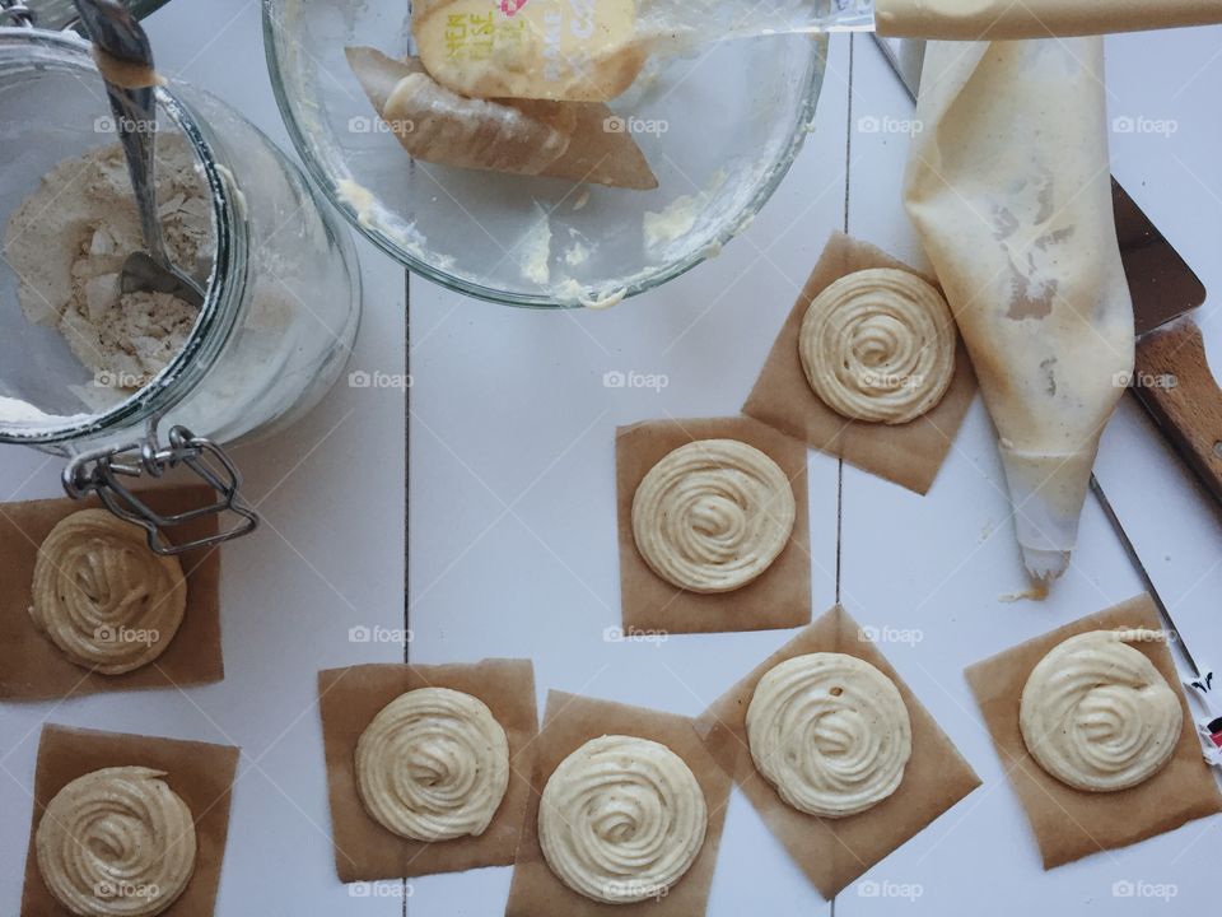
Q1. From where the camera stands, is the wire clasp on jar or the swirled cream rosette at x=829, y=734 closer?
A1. The wire clasp on jar.

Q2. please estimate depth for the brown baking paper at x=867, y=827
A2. 28.7 in.

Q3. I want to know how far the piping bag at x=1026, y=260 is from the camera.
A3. 28.1 in.

